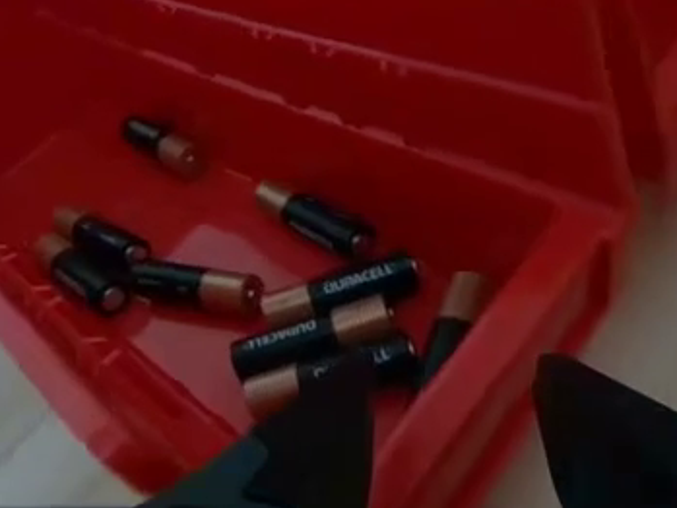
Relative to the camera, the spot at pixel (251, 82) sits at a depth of 21 centimeters.
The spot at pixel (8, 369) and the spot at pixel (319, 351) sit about 12 centimeters from each other.
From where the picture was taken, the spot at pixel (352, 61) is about 16 centimeters away.
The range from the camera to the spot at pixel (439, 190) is 17 centimeters.
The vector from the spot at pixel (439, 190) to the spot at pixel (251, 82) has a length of 8 centimeters.
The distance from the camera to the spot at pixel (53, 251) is 25 centimeters.
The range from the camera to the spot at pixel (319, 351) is 19 centimeters.
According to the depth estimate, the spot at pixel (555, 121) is 13 centimeters from the camera.
